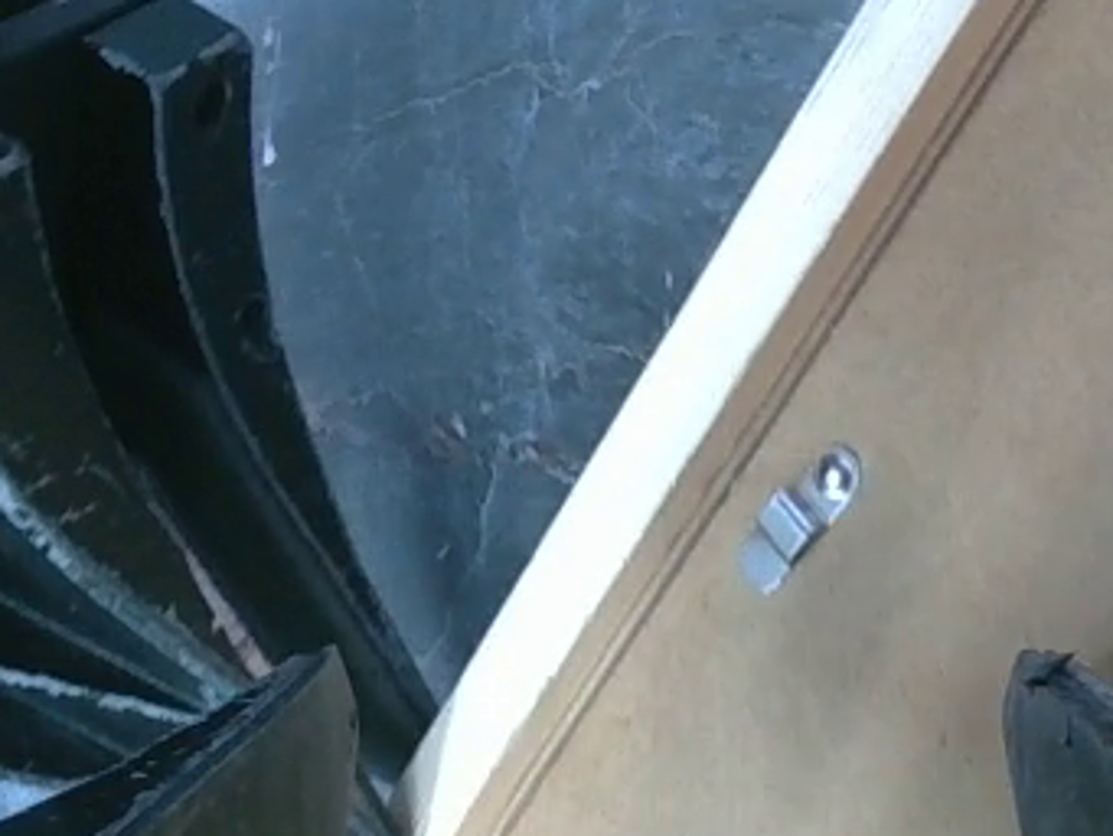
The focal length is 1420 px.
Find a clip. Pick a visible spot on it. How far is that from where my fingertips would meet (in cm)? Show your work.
Where the fingertips would meet: pixel (676, 684), depth ≈ 15.0 cm
Clip: pixel (807, 517), depth ≈ 18.8 cm
Forward = object depth - fingertip depth = 18.8 - 15.0 = 3.8 cm
Right of the fingertips ≈ 1.7 cm
Down from the fingertips ≈ -1.8 cm
Total distance = √(forward² + right² + down²) = √(3.8² + 1.7² + (-1.8)²) = 4.5 cm
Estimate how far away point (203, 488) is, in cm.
20.0
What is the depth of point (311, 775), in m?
0.13
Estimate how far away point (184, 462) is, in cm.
19.8
